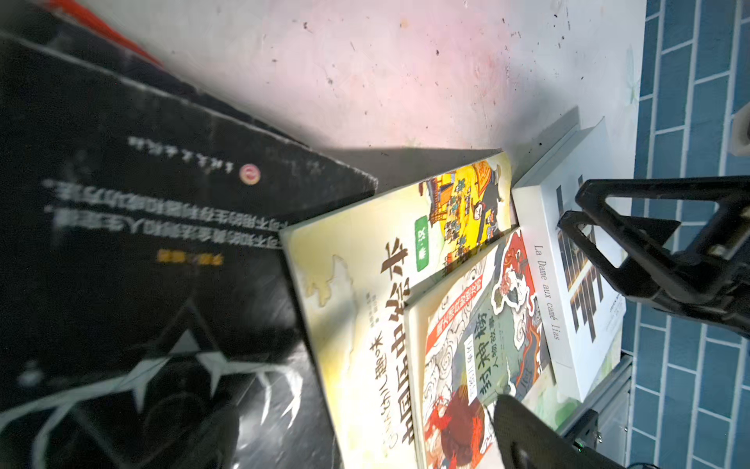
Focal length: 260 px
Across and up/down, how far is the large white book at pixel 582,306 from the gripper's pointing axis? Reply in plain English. Move the gripper 0.247 m to the right and 0.100 m down.
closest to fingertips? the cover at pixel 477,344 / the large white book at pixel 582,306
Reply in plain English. The cover.
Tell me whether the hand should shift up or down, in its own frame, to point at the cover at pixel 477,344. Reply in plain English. In the gripper's own frame, the vertical direction toward the cover at pixel 477,344 is down.
